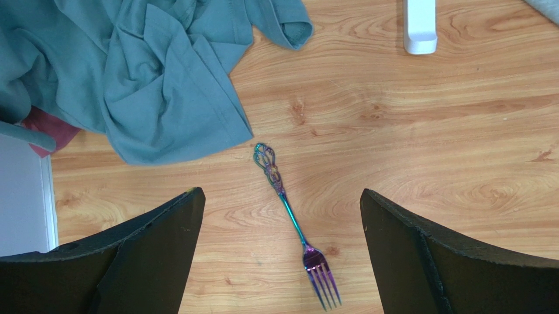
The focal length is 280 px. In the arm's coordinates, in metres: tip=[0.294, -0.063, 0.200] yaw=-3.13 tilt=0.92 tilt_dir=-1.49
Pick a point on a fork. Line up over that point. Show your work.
Fork: pixel (297, 227)
Spot straight below the gripper: (296, 182)
Error right in the image: about 0.001 m
Error up in the image: about -0.053 m
Image right, in the arm's axes = (cos(yaw), sin(yaw)) = (cos(-3.13), sin(-3.13)) = (-1.000, -0.012)
Image up, in the arm's axes = (-sin(yaw), cos(yaw)) = (0.012, -1.000)
Move = error right * image right + error up * image up = 0.001 * (-1.000, -0.012) + (-0.053) * (0.012, -1.000) = (-0.002, 0.053) m
Goal = tip + move = (0.294, -0.063) + (-0.002, 0.053) = (0.292, -0.010) m
Length of the move = sqrt((-0.002)^2 + 0.053^2) = 0.053 m
Lined up before the move (within 0.02 m)? 0.053 >= 0.02, so no
